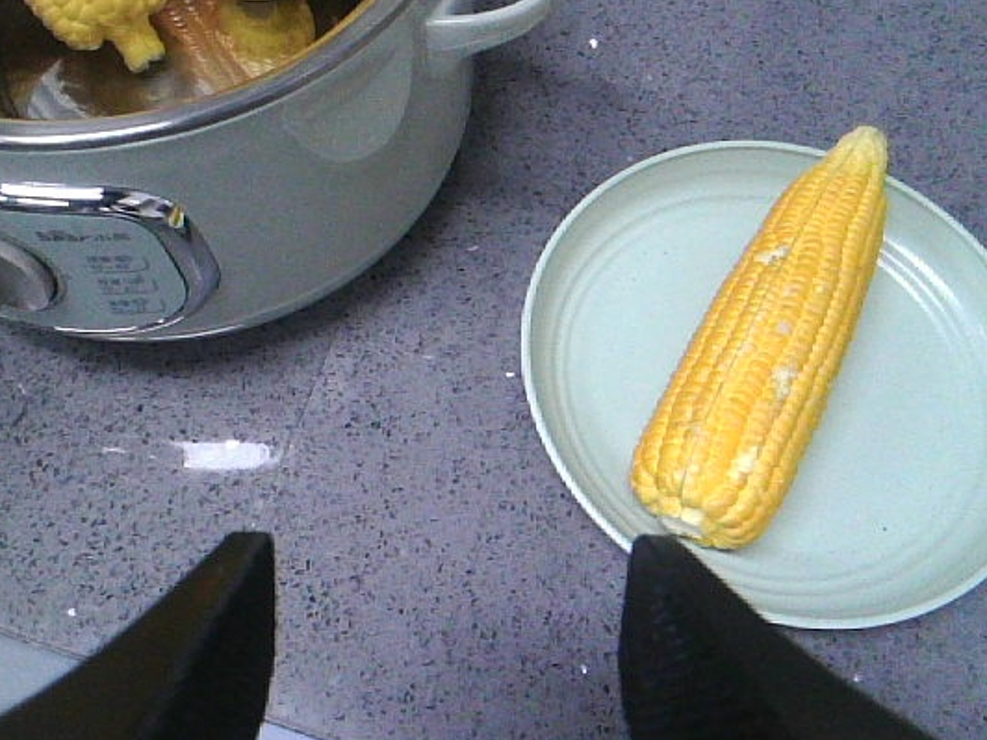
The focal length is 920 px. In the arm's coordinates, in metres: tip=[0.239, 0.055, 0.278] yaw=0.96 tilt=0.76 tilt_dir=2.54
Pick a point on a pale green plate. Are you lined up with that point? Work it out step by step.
Pale green plate: at (958, 457)
Going straight down, the gripper lands at: (450, 691)
Error right in the picture: about 0.190 m
Error up in the picture: about 0.086 m
Picture right, in the arm's axes = (cos(yaw), sin(yaw)) = (cos(0.96), sin(0.96)) = (0.574, 0.819)
Picture up, in the arm's axes = (-sin(yaw), cos(yaw)) = (-0.819, 0.574)
Move = error right * picture right + error up * picture up = 0.190 * (0.574, 0.819) + 0.086 * (-0.819, 0.574) = (0.039, 0.205) m
New position = tip + move = (0.239, 0.055) + (0.039, 0.205) = (0.278, 0.260) m
Distance to move = sqrt(0.039^2 + 0.205^2) = 0.209 m
Lined up (within 0.02 m)? 0.209 >= 0.02, so no
